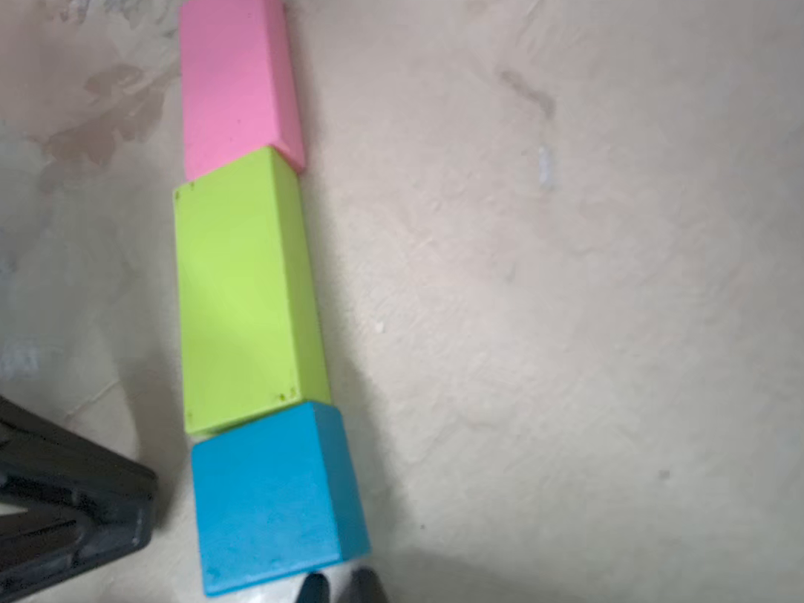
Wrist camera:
What's the span of the lime green block at x=252, y=347 along its longest direction (millimetres)?
Answer:
59 mm.
What width must the gripper clear to close on the lime green block at x=252, y=347 (millimetres)?
Answer:
32 mm.
Before I pick it up, is the small teal block at x=277, y=486 wider than 50 mm? (Y/N)
Answer:
N.
Depth of the lime green block at x=252, y=347 from the viewer (millimetres)?
Answer:
107 mm.
